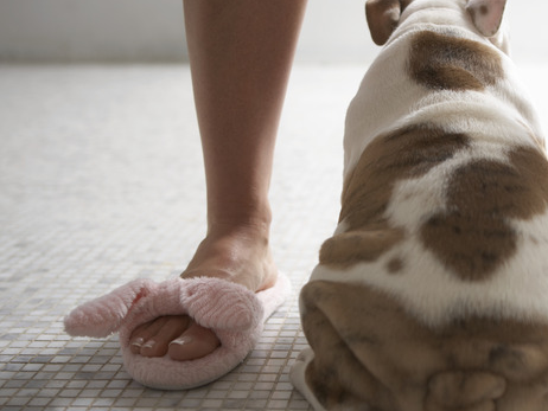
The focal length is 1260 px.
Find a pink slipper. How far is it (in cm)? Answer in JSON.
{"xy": [191, 301], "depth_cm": 107.4}
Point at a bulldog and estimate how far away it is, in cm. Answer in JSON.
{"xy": [446, 242], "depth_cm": 93.8}
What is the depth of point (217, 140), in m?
1.206
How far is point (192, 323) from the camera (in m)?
1.077
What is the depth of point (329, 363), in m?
0.947
